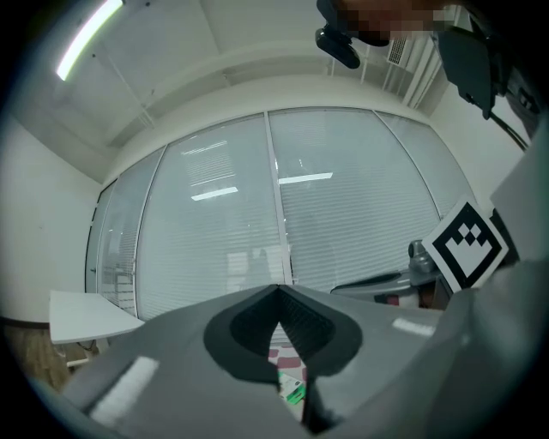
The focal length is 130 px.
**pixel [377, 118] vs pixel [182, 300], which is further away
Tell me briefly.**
Pixel [377, 118].

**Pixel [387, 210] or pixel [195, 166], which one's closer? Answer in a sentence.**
The closer one is pixel [387, 210].

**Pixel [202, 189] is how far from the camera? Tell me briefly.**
71.6 cm or so.

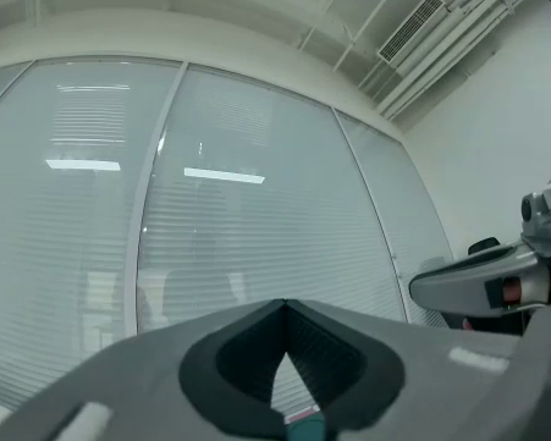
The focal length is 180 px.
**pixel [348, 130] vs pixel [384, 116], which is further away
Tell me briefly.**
Pixel [384, 116].

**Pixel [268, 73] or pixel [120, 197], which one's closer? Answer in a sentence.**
The closer one is pixel [120, 197].

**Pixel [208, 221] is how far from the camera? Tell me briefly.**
53.9 cm or so.

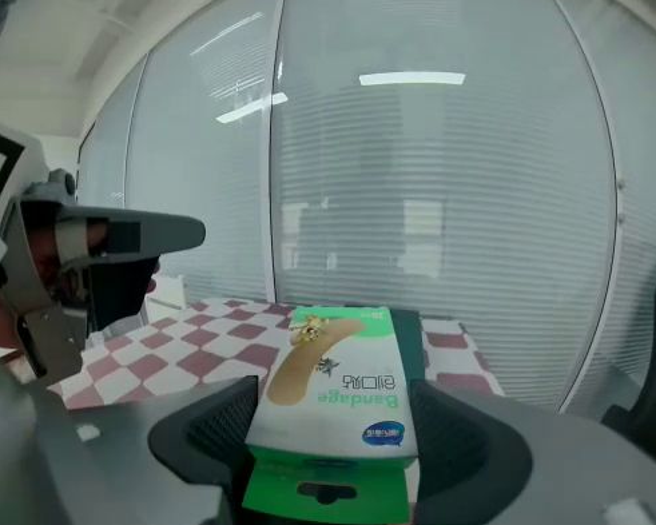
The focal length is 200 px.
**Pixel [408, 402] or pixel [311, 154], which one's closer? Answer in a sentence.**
The closer one is pixel [408, 402].

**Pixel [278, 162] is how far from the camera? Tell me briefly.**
55.6 cm or so.

